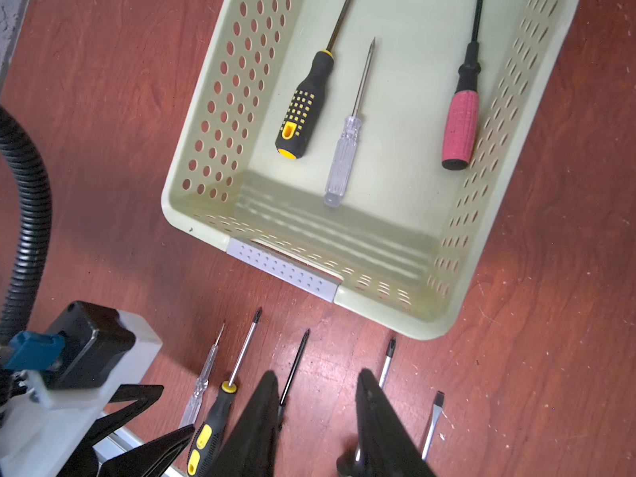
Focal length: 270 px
Prompt: Estimate the depth separation of point (x=413, y=410) relative to point (x=25, y=360). In m, please. No need to be exact.
Response: 0.10 m

Prompt: Check whether point (x=263, y=283) lies at a greater depth than point (x=425, y=167).
Response: Yes

Prompt: How far is point (x=173, y=411) from where the picture was taken? In m, please. No need to be exact.
Response: 0.29 m

Prompt: which of point (x=541, y=161) and point (x=99, y=382) does the camera see from farther away
Response: Point (x=541, y=161)

